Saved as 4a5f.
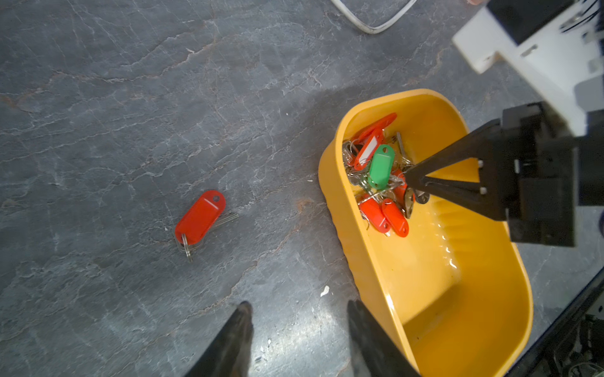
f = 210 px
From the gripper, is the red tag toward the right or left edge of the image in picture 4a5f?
left
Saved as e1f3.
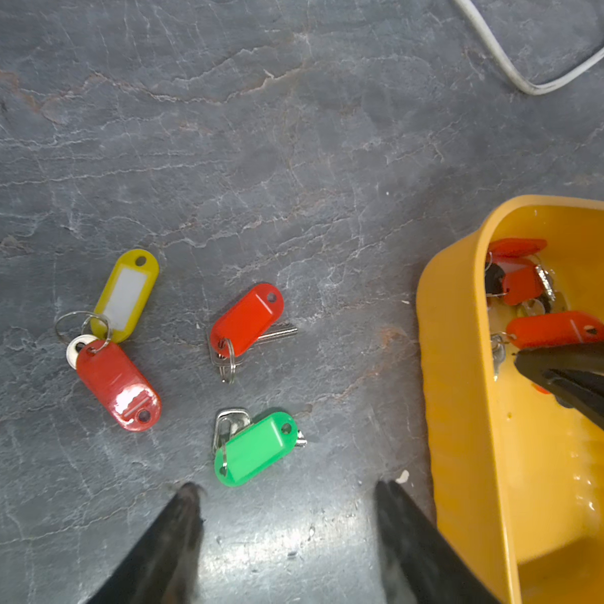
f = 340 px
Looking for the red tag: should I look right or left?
left
